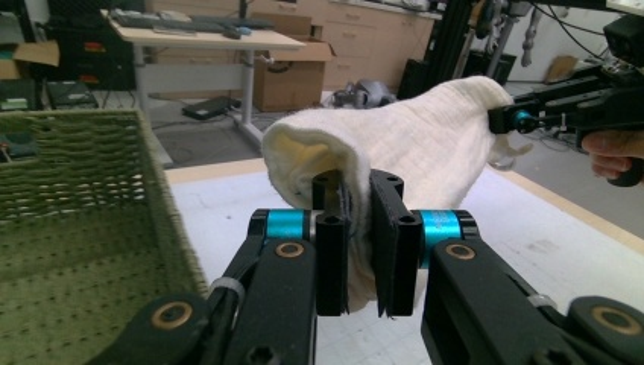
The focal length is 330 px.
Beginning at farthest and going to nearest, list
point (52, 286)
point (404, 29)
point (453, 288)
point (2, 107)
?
point (404, 29) → point (2, 107) → point (52, 286) → point (453, 288)

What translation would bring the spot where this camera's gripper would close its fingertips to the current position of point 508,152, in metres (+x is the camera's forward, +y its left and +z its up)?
(0.201, -0.169, 0.036)

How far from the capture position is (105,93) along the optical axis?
2381mm

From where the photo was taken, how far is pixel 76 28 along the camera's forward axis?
2.182m

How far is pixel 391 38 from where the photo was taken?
3214 mm

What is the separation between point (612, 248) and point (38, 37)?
10.370 feet

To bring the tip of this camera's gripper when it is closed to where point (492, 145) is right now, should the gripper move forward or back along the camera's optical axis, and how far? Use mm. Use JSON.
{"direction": "forward", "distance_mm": 187}

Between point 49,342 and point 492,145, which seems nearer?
point 49,342

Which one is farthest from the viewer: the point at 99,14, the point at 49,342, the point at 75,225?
the point at 99,14

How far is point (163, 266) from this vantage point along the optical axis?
1.036ft

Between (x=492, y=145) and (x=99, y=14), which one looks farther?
(x=99, y=14)

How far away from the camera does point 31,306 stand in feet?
0.862

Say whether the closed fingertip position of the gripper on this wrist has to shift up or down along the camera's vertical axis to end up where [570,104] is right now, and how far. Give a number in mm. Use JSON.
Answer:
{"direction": "up", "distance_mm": 70}

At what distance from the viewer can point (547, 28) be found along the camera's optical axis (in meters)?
4.389

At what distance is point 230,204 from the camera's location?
42.7 centimetres

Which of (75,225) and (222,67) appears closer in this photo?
(75,225)

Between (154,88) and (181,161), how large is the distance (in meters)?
0.416

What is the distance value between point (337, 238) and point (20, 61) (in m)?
2.617

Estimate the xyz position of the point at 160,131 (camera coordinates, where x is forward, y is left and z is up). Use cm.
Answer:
(200.9, 99.1, 31.2)

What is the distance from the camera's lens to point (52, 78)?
2.124 metres

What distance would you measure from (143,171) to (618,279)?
1.937 feet

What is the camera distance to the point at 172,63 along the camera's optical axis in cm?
189.2

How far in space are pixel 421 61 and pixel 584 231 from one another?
3.127 m

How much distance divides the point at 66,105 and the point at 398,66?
2929 mm

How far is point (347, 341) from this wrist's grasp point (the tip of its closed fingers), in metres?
0.217

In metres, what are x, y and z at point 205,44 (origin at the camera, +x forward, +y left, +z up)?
(1.356, 0.481, 0.569)

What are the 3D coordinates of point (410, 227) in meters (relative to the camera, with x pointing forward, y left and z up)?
(0.076, -0.020, -0.010)
